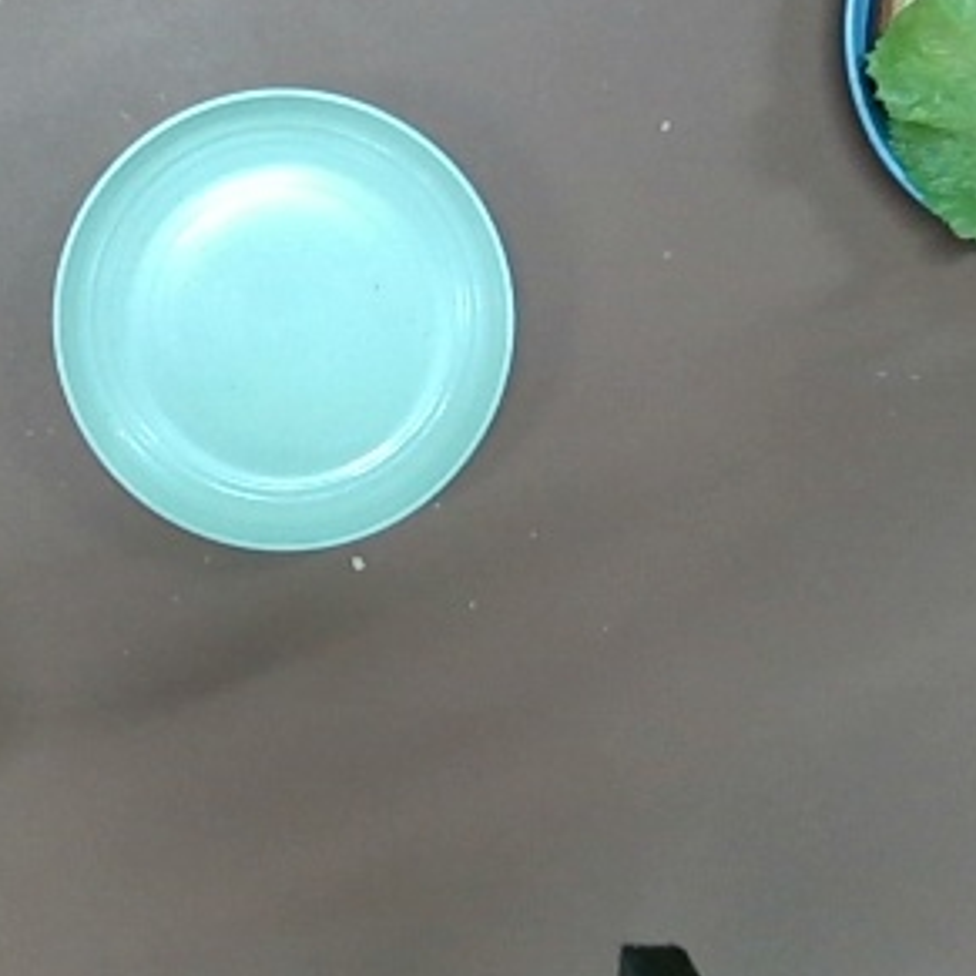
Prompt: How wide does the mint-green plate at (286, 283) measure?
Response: Just about 0.198 m.

